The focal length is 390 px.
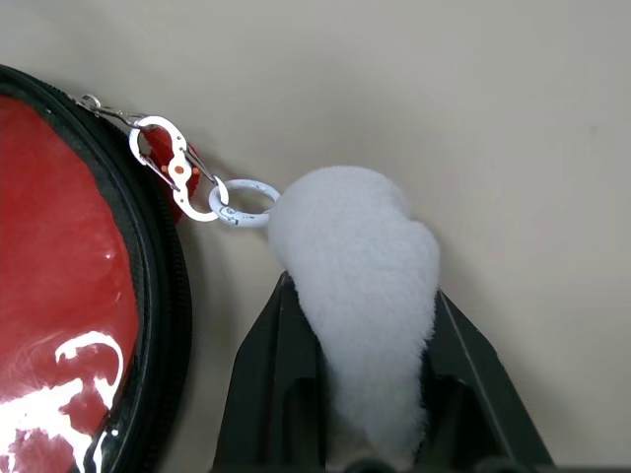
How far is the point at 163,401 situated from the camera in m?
0.094

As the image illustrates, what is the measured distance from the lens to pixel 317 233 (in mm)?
72

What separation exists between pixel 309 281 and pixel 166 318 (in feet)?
0.148

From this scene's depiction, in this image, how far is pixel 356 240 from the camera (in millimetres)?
68

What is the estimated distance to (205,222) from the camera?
0.112 meters

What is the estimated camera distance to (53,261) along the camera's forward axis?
105mm

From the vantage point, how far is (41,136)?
0.111 metres

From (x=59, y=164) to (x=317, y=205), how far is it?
81mm

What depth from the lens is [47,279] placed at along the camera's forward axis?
4.09 inches

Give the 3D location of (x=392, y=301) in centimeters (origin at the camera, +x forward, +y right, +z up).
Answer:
(6.4, 1.4, -1.1)

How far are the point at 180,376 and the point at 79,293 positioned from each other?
0.035 meters

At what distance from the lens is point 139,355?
92 mm

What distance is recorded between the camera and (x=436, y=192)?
106mm

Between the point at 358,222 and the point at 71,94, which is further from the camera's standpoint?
the point at 71,94

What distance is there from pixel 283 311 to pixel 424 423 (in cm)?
3.0

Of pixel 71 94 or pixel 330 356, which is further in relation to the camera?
pixel 71 94

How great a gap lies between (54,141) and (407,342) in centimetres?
11.1

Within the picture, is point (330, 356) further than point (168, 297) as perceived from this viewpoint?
No

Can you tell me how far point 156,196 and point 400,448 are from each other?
0.279 feet

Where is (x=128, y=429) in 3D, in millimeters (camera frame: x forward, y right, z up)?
(89, -43, -45)

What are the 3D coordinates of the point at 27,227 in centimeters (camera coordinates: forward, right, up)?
(10.7, -8.0, 0.3)
